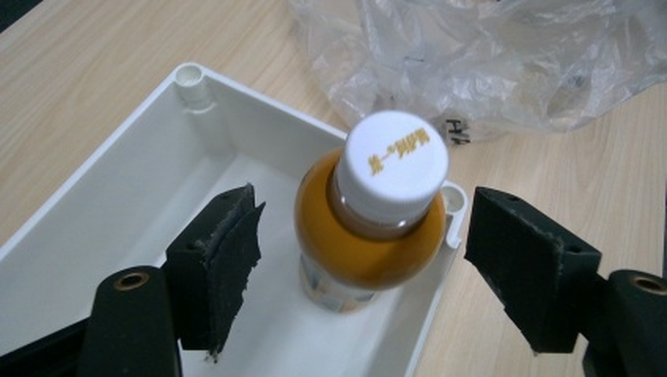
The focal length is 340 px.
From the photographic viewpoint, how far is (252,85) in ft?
1.013

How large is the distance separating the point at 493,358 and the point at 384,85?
20.5cm

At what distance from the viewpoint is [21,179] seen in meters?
0.259

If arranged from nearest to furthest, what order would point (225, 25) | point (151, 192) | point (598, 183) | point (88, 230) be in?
point (88, 230), point (151, 192), point (598, 183), point (225, 25)

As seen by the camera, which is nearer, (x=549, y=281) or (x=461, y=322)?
(x=549, y=281)

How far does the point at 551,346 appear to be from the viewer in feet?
0.242

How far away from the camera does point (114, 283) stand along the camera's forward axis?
0.212ft

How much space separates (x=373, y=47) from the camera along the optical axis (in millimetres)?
252

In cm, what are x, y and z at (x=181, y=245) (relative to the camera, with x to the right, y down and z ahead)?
(-3.1, 1.2, 7.0)

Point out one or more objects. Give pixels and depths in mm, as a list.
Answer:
- bottle (370, 236): 110 mm
- tray wall (118, 181): 202 mm

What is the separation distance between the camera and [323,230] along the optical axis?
11.6 cm

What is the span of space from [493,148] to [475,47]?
107mm

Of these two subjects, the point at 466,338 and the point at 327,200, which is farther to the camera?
the point at 466,338

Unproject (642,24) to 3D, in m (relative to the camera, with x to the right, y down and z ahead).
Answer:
(0.191, -0.102, 0.210)

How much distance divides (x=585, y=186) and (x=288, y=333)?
10.71 inches

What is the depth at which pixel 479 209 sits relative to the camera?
9.6cm

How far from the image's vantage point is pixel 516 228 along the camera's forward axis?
81 millimetres

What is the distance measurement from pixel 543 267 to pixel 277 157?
0.668ft
